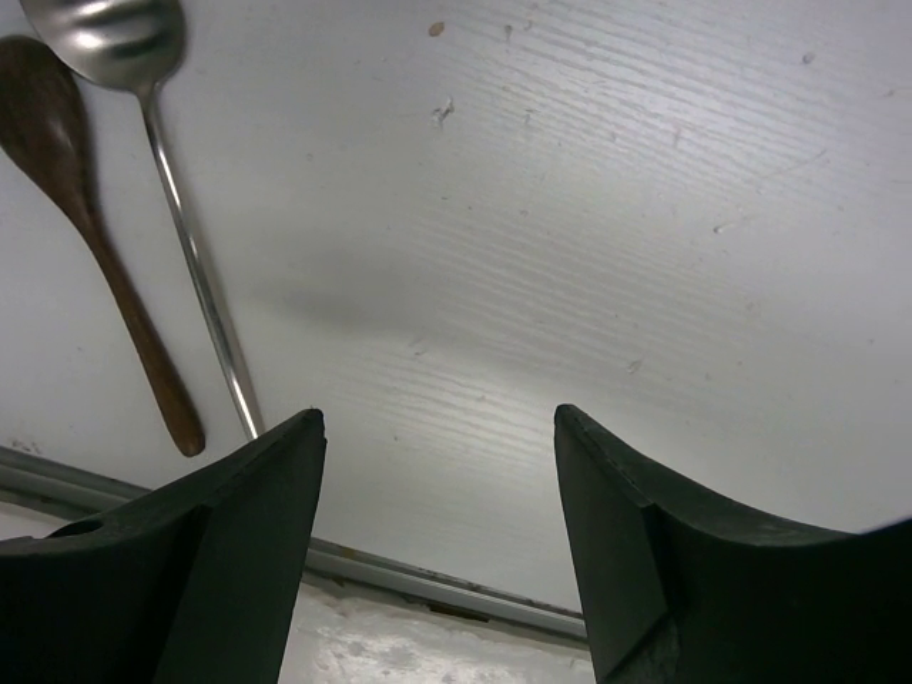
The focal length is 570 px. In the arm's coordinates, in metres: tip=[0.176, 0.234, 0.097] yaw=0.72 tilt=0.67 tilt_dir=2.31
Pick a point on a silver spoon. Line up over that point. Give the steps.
Silver spoon: at (171, 200)
Spot straight below the gripper: (448, 356)
Offset right in the image ≈ -0.101 m
Offset up in the image ≈ 0.061 m
Image right, in the arm's axes = (cos(yaw), sin(yaw)) = (cos(0.72), sin(0.72)) = (0.752, 0.659)
Image up, in the arm's axes = (-sin(yaw), cos(yaw)) = (-0.659, 0.752)
Move = offset right · image right + offset up · image up = -0.101 · (0.752, 0.659) + 0.061 · (-0.659, 0.752) = (-0.116, -0.021) m
Target = tip + move = (0.176, 0.234) + (-0.116, -0.021) = (0.060, 0.213) m
Length of the move = √((-0.116)² + (-0.021)²) = 0.118 m
Lined up already (within 0.02 m)? 0.118 ≥ 0.02, so no
